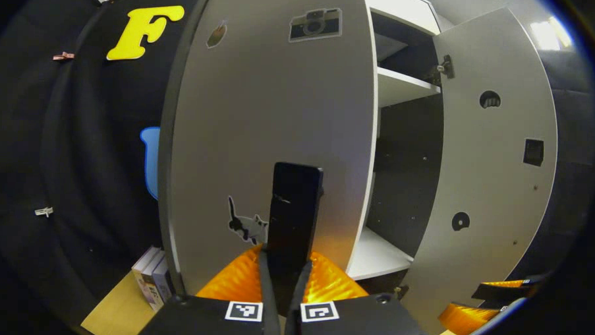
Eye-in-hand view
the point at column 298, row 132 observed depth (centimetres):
14.4
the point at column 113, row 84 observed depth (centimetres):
44.2
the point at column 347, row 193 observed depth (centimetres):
13.4
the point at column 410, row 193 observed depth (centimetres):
43.8
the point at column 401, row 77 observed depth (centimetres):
34.6
